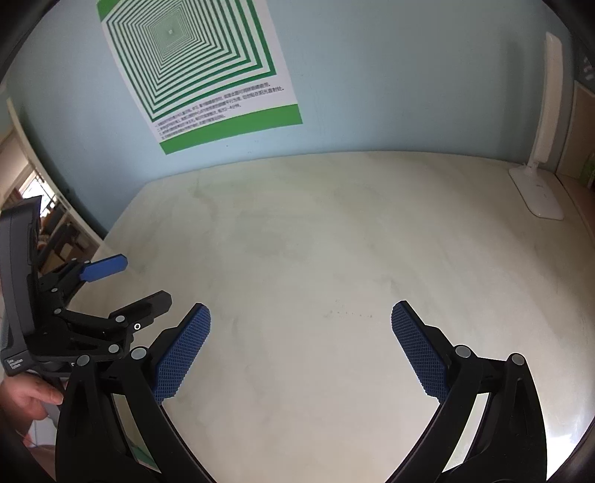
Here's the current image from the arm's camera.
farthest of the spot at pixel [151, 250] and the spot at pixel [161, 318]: The spot at pixel [151, 250].
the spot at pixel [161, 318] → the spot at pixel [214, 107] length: 48.8 cm.
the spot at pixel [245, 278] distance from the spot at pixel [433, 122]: 47.1 cm.
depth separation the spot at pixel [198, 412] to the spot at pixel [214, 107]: 26.0 cm.
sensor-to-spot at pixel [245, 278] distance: 32.7 cm.
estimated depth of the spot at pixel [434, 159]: 39.9 cm.
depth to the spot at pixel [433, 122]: 37.1 cm.
